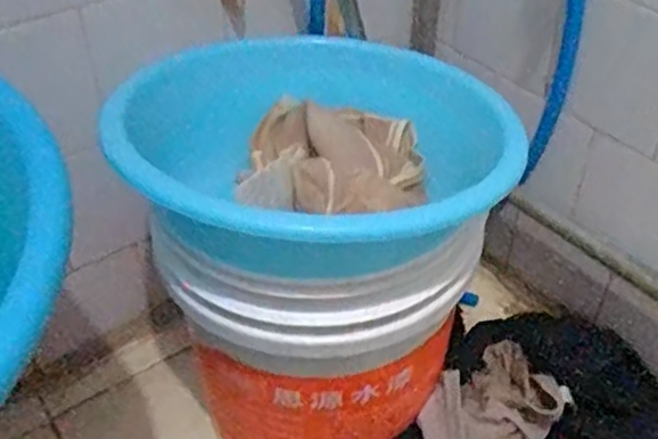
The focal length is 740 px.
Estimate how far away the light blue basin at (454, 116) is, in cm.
64.9
